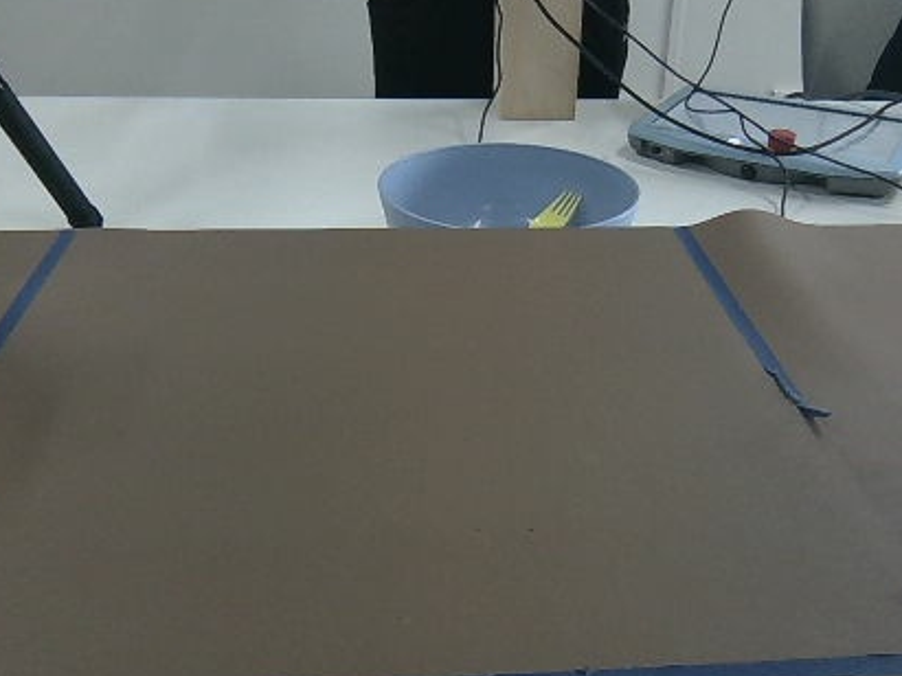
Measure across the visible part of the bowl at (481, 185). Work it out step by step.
Physical span ≈ 19.7 cm
Opposite edges: (378, 185), (637, 185)
Span in pixels = 637 - 378 = 259 px
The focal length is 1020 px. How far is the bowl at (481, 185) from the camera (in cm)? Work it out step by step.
Depth = focal length · physical span / span in pixels = 1020 · 19.7 / 259 = 77.6 cm
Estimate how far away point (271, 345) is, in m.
0.531
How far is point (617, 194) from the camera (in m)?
0.789
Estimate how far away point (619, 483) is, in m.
0.439
